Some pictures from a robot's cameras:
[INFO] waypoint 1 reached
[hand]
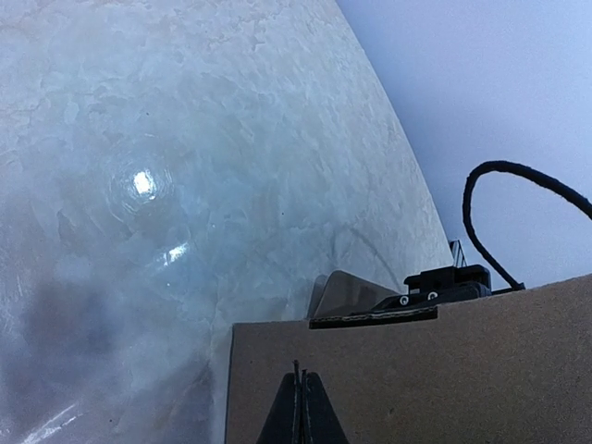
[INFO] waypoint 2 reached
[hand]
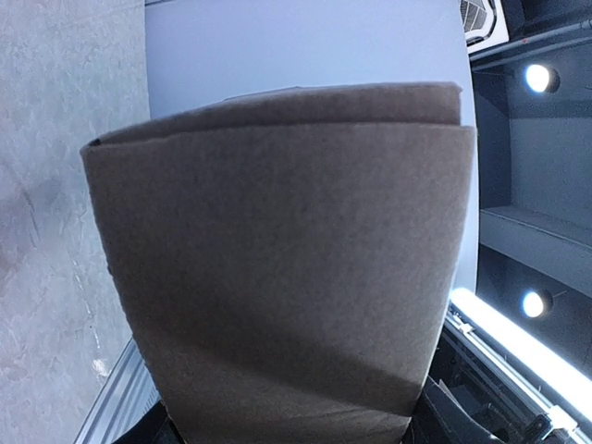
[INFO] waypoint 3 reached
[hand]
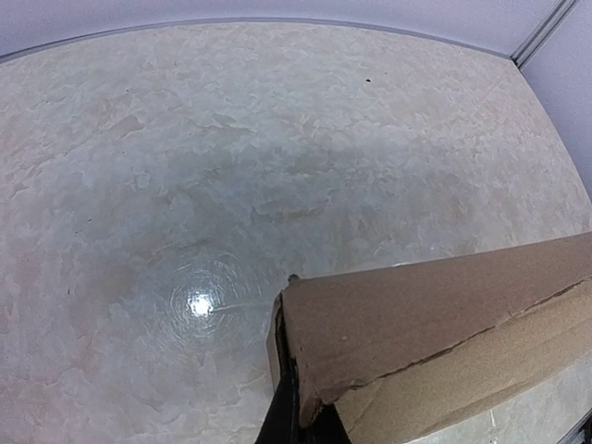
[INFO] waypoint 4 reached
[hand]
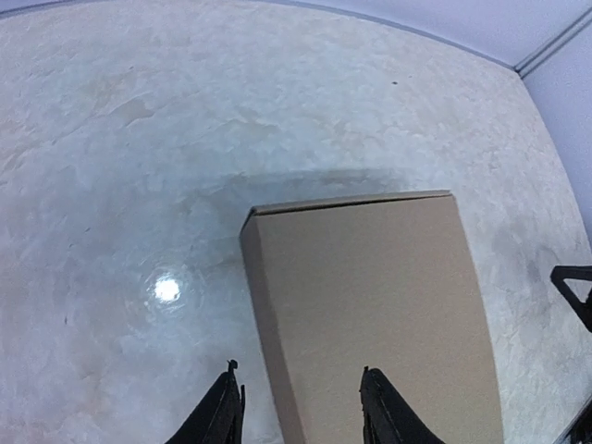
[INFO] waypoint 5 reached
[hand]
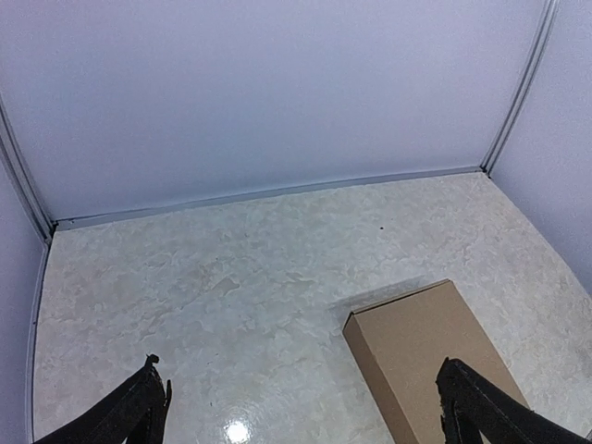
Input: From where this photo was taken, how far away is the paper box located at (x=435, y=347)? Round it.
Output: 15 inches
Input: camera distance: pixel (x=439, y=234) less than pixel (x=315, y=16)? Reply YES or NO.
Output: NO
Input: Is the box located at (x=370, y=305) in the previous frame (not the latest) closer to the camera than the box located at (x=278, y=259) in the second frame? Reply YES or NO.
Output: NO
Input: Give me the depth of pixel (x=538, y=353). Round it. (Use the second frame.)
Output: 22 inches
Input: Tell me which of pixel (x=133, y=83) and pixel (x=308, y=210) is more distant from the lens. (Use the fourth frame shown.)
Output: Pixel (x=133, y=83)
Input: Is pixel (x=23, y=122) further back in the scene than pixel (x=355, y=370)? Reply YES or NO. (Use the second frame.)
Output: YES
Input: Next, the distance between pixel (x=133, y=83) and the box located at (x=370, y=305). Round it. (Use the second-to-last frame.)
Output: 12 inches
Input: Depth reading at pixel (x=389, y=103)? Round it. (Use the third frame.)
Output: 16 inches
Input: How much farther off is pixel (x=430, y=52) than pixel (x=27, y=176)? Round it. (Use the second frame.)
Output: 22 inches
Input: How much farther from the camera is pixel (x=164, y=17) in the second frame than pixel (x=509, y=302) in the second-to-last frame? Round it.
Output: 15 inches
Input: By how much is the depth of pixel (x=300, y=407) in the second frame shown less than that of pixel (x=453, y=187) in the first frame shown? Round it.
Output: 22 inches
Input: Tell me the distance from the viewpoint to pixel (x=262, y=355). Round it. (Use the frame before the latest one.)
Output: 9 inches
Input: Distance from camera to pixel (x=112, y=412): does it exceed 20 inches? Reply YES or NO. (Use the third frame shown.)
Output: NO
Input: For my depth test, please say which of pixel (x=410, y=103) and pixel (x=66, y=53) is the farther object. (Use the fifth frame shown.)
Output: Pixel (x=410, y=103)
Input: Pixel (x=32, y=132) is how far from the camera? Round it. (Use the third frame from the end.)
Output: 12 inches
